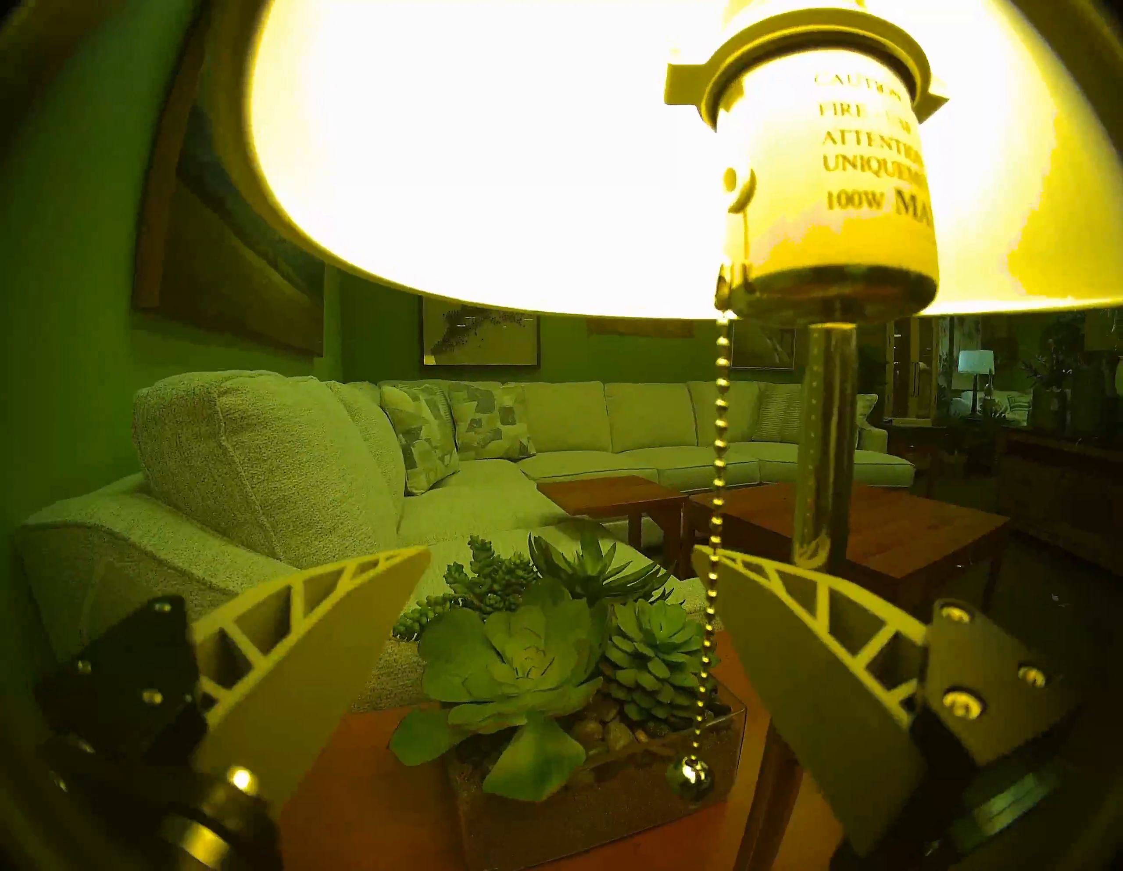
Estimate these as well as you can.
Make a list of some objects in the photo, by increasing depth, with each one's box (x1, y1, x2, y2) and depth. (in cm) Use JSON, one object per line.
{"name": "succulent planter", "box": [447, 682, 745, 871], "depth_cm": 24.6}
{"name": "wooden coffee table", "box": [279, 632, 842, 871], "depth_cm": 26.7}
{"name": "beige sectional sofa", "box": [16, 372, 913, 710], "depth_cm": 44.3}
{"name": "framed wall painting", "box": [132, 12, 325, 356], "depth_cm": 72.9}
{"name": "wooden coffee table", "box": [683, 484, 1010, 623], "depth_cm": 114.6}
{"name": "wooden coffee table", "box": [538, 476, 689, 578], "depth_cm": 116.5}
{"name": "patterned throw pillow", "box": [381, 385, 459, 495], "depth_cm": 168.4}
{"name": "patterned throw pillow", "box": [448, 383, 536, 460], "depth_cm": 222.9}
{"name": "framed wall painting", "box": [420, 296, 540, 367], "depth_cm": 265.5}
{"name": "patterned throw pillow", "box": [855, 393, 879, 449], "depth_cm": 274.5}
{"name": "patterned throw pillow", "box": [752, 383, 802, 444], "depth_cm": 304.0}
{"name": "framed wall painting", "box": [730, 319, 797, 371], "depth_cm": 343.1}
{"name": "table lamp", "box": [958, 350, 994, 417], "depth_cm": 412.3}

